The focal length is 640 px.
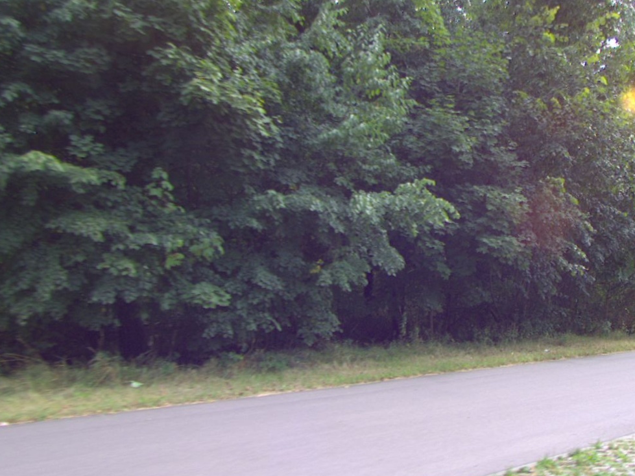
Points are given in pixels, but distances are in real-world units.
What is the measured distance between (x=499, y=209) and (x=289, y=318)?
4698 millimetres

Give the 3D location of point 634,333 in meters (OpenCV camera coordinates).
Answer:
(8.11, 2.32, 15.76)

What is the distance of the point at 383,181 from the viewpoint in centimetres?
1295

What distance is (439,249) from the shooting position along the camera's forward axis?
13.5 metres

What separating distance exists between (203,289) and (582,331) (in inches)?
467

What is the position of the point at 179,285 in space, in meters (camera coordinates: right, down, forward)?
(-2.04, 0.70, 9.72)

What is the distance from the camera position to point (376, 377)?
30.7 feet

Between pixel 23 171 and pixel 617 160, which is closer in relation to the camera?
pixel 23 171

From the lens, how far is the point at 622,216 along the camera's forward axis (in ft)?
52.6

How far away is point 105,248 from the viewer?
31.7ft

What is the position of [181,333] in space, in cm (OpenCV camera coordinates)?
(-238, 163, 1152)

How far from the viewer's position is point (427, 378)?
9322 mm

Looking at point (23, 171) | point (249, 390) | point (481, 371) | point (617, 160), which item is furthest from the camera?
point (617, 160)

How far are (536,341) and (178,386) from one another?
8653 mm

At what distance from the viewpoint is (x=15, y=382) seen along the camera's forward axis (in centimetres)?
818

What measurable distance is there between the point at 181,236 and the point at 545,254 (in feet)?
26.3

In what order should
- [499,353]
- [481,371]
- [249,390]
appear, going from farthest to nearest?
[499,353] > [481,371] > [249,390]

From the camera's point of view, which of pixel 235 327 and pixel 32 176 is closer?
pixel 32 176

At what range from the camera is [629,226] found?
1461 centimetres

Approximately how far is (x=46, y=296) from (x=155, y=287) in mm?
1436

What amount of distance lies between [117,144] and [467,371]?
250 inches

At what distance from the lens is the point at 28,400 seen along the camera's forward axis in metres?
7.09
